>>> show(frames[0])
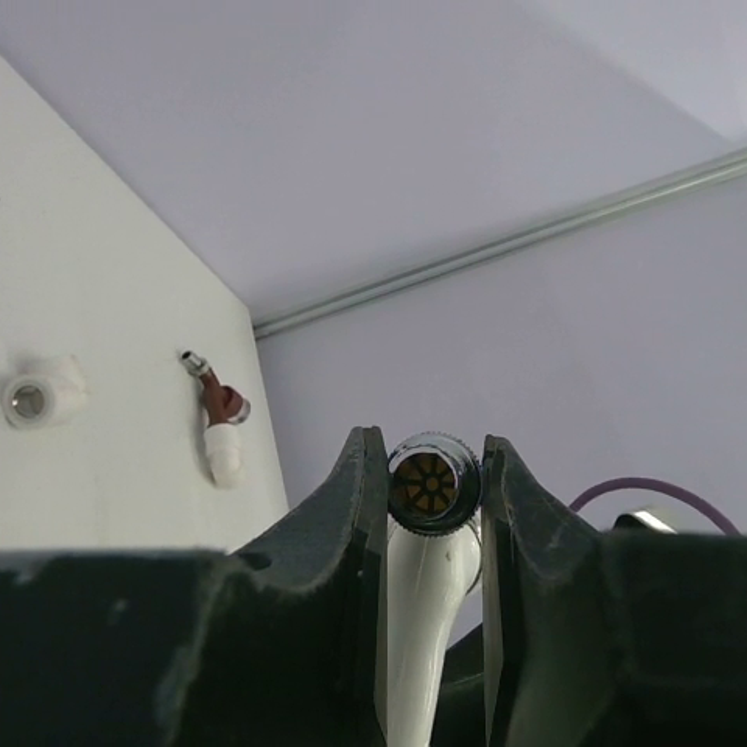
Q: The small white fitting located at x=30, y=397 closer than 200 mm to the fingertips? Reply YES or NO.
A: NO
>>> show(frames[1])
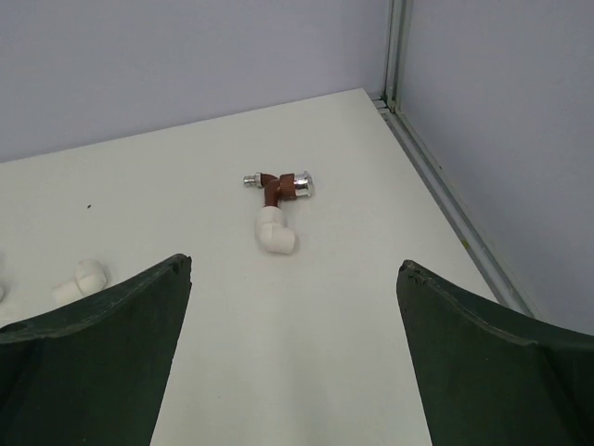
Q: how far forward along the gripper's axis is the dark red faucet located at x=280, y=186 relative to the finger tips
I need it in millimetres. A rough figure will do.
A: 288
